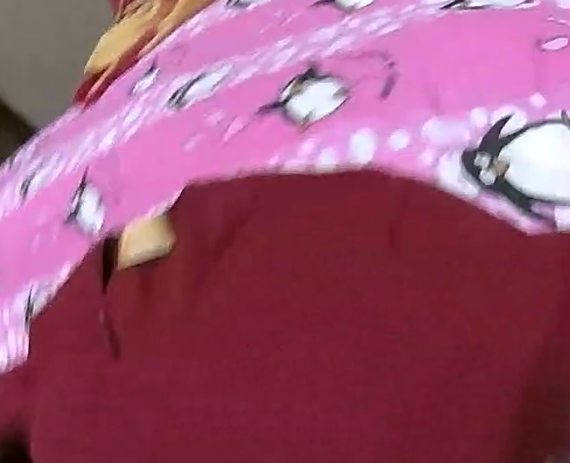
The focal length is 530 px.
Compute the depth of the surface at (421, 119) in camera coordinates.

Around 21.1 cm.

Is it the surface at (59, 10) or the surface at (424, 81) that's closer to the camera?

The surface at (424, 81), by the look of it.

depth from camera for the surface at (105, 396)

28.4 cm, roughly.

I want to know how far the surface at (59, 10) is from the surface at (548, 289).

approx 165.3 cm

